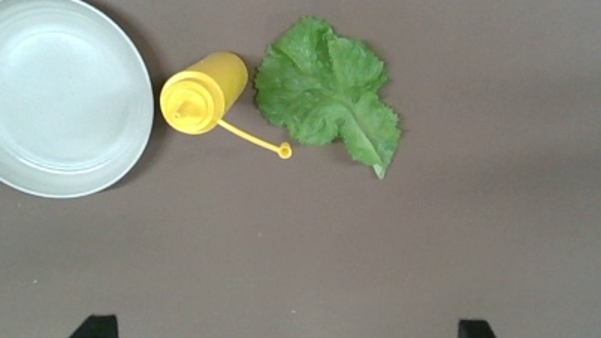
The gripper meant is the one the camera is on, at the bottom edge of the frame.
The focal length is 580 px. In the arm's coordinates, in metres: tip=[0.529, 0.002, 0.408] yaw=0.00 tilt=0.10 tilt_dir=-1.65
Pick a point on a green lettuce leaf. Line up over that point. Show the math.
Green lettuce leaf: at (319, 78)
Going straight down, the gripper lands at: (318, 94)
Offset right in the picture: about 0.000 m
Offset up in the picture: about 0.015 m
Picture right, in the arm's axes = (cos(yaw), sin(yaw)) = (cos(0.00), sin(0.00)) = (1.000, 0.000)
Picture up, in the arm's axes = (-sin(yaw), cos(yaw)) = (0.000, 1.000)
Move = offset right * picture right + offset up * picture up = 0.000 * (1.000, 0.000) + 0.015 * (0.000, 1.000) = (0.000, 0.015) m
Goal = tip + move = (0.529, 0.002) + (0.000, 0.015) = (0.529, 0.017) m
Length of the move = sqrt(0.000^2 + 0.015^2) = 0.015 m
Already lined up (within 0.02 m)? 0.015 < 0.02, so yes
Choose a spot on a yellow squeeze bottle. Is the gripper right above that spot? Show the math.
Yellow squeeze bottle: at (196, 97)
Going straight down, the gripper lands at: (318, 94)
Offset right in the picture: about -0.084 m
Offset up in the picture: about 0.022 m
Picture right, in the arm's axes = (cos(yaw), sin(yaw)) = (cos(0.00), sin(0.00)) = (1.000, 0.000)
Picture up, in the arm's axes = (-sin(yaw), cos(yaw)) = (0.000, 1.000)
Move = offset right * picture right + offset up * picture up = -0.084 * (1.000, 0.000) + 0.022 * (0.000, 1.000) = (-0.084, 0.022) m
Goal = tip + move = (0.529, 0.002) + (-0.084, 0.022) = (0.445, 0.024) m
Length of the move = sqrt((-0.084)^2 + 0.022^2) = 0.087 m
Lined up (within 0.02 m)? 0.087 >= 0.02, so no
